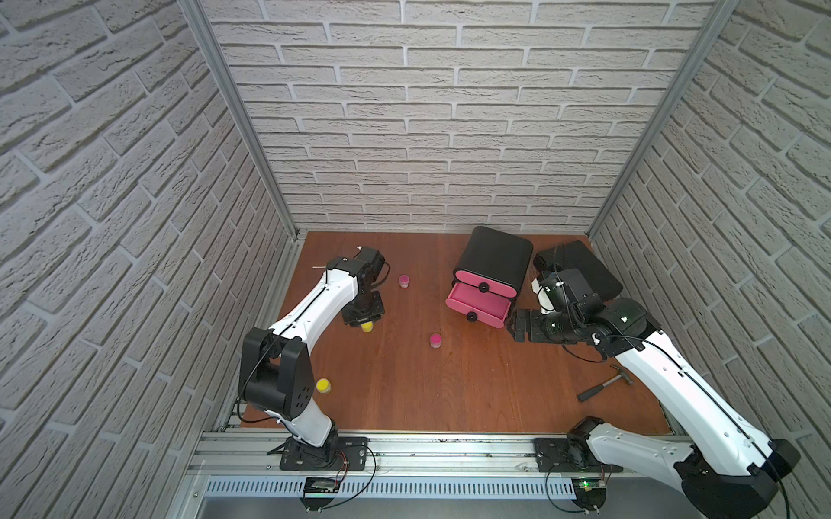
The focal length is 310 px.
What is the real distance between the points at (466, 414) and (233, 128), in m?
1.019
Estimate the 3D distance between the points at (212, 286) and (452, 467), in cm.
74.4
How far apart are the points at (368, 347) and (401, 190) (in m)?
0.554
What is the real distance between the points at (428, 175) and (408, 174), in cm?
7.0
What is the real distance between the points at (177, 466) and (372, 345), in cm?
50.6
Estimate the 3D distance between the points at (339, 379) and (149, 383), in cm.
40.6
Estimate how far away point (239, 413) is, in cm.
43.3
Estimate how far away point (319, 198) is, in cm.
114.8
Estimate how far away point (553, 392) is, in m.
0.856
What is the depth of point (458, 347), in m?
0.931
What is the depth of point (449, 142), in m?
0.983
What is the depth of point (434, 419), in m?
0.809
